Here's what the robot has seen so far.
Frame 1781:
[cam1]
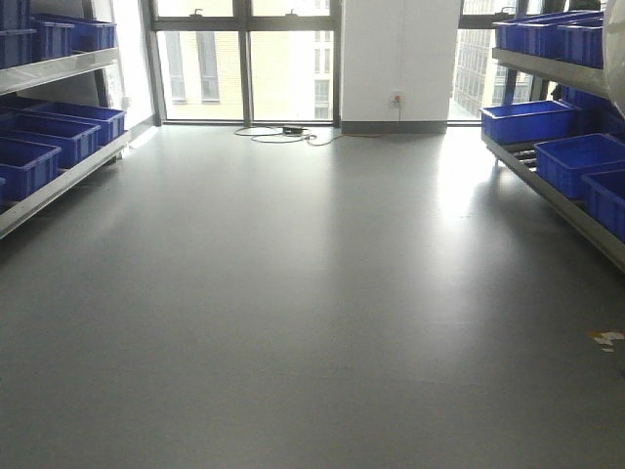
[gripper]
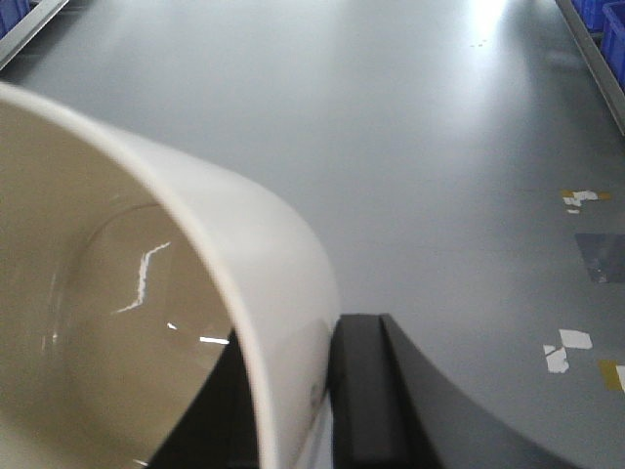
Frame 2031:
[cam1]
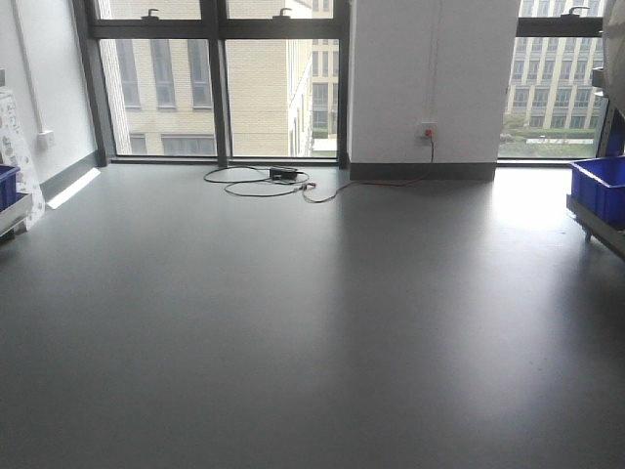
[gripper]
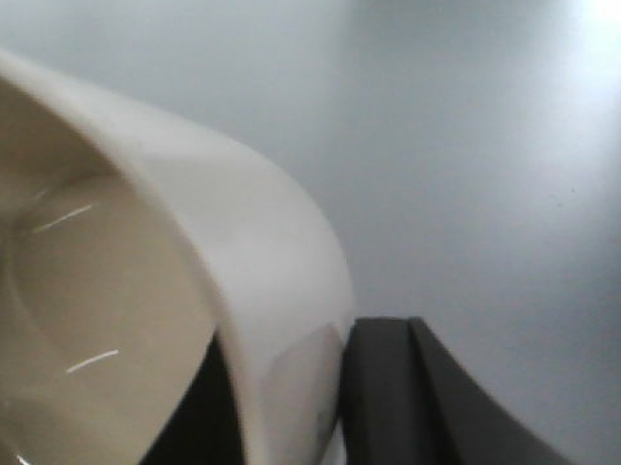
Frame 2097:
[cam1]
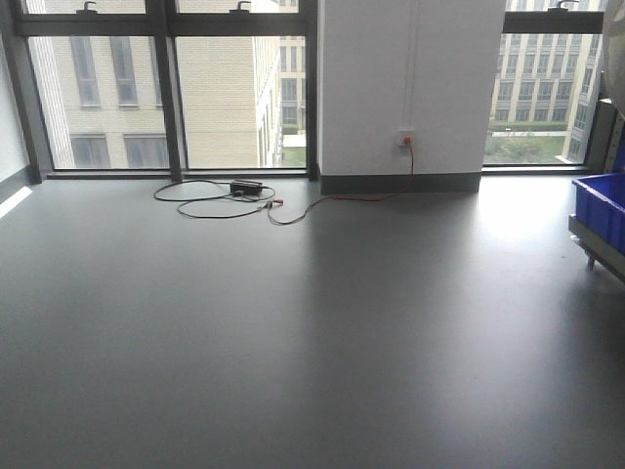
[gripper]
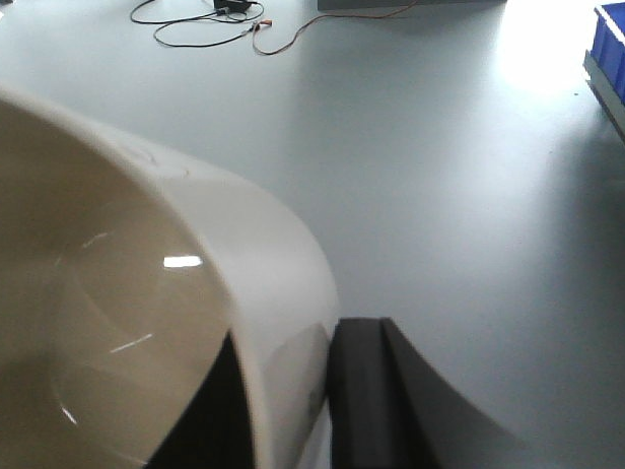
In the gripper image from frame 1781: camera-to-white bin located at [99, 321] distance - 16.4 cm
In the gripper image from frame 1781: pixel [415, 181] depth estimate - 158.4 cm
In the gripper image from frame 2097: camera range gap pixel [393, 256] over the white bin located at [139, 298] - 124.4 cm
